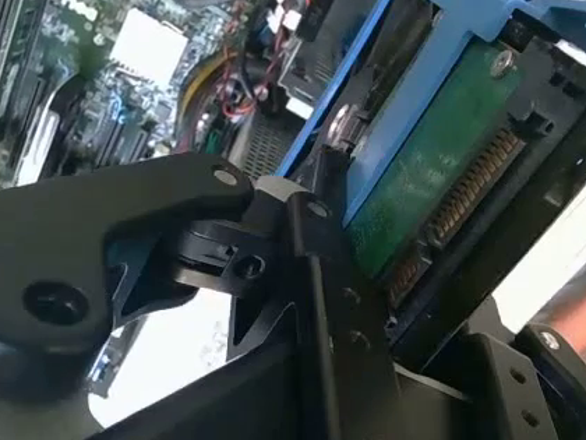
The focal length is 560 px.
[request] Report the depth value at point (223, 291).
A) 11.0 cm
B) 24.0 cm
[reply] A
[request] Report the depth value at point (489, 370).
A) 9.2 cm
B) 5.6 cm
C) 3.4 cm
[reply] A
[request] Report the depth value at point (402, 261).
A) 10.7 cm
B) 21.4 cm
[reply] A
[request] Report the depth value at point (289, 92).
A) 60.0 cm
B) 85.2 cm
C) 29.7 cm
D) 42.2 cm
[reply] C
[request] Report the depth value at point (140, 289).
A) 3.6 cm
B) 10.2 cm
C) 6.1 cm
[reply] B
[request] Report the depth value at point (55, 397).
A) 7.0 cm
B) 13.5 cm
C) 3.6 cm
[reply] A
